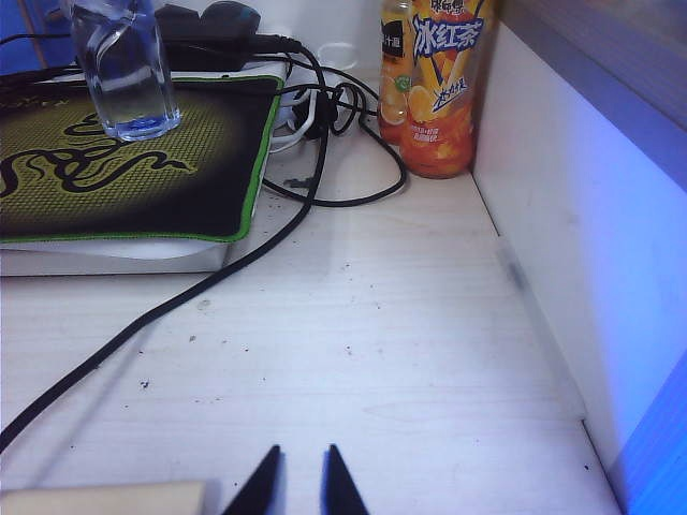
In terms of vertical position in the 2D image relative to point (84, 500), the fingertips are further up.
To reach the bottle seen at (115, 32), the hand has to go left.
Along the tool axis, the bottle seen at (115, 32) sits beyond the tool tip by 10.9 inches.
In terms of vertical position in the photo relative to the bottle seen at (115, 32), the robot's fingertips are further down.
